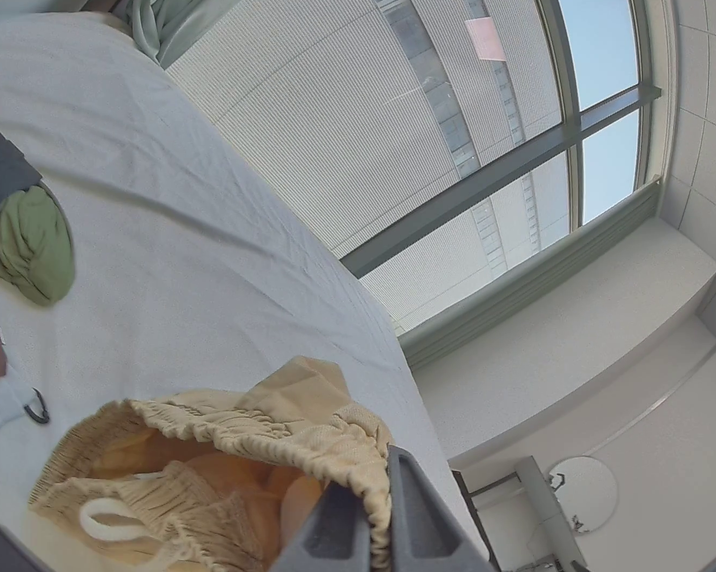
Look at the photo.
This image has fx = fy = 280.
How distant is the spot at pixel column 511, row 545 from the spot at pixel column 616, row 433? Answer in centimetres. 137 cm
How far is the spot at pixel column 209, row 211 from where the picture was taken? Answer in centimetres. 60 cm
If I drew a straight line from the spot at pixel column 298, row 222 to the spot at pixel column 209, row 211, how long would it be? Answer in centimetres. 63 cm
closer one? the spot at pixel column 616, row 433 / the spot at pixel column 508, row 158 the spot at pixel column 508, row 158
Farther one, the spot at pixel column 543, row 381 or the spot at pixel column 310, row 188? the spot at pixel column 543, row 381
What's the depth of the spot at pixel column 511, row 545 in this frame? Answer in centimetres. 163 cm
